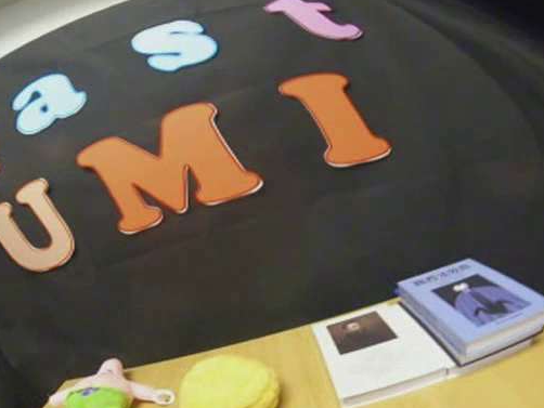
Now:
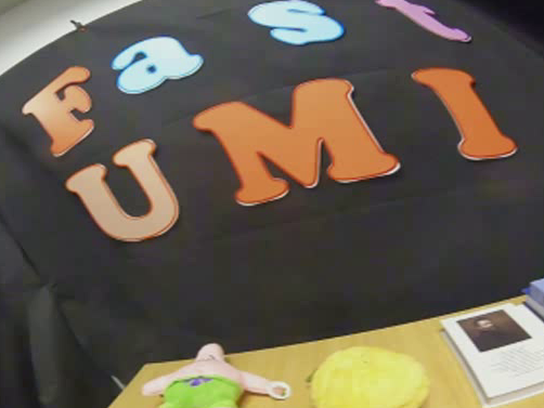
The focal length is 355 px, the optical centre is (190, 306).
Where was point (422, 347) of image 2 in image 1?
[293, 353]
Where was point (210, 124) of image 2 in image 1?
[91, 161]
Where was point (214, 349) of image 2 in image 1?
[113, 363]
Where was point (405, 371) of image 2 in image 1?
[250, 376]
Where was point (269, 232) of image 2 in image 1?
[153, 255]
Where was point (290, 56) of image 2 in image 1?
[164, 84]
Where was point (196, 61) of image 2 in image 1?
[81, 98]
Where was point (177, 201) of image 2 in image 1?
[71, 234]
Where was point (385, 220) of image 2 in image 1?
[257, 234]
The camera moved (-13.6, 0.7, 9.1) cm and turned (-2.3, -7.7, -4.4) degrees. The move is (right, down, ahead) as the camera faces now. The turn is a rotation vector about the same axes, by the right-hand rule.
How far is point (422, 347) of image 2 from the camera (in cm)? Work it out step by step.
In image 1: (293, 353)
Lens distortion: too large to triangulate
Depth ≈ 52.7 cm
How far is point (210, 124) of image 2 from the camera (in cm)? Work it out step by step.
In image 1: (91, 161)
Lens distortion: too large to triangulate
Depth ≈ 65.7 cm
